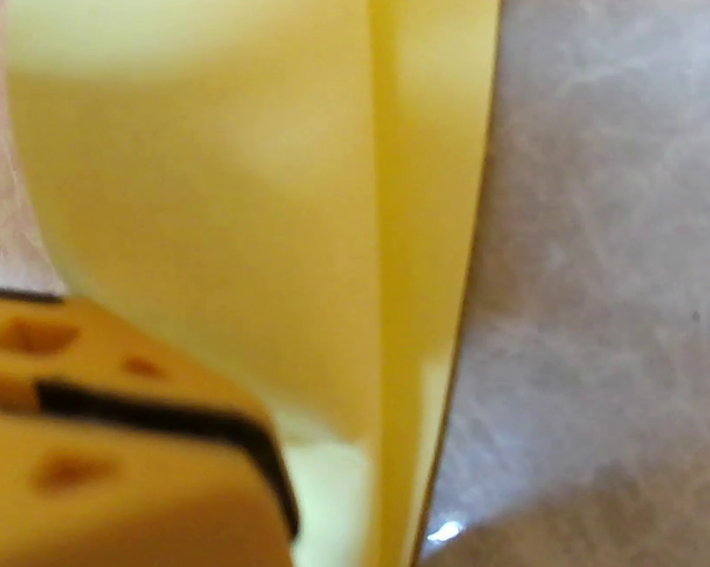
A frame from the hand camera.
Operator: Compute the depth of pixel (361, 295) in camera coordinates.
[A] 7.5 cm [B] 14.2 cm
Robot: A
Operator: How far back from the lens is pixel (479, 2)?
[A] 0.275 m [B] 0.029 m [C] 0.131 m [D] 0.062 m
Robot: D
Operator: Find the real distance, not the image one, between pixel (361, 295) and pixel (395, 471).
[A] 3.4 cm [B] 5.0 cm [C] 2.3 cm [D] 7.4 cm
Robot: C
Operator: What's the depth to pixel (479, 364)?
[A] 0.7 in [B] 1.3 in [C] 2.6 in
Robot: C
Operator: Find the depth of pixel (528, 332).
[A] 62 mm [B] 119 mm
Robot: A
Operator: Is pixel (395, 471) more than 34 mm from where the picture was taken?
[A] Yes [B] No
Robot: A
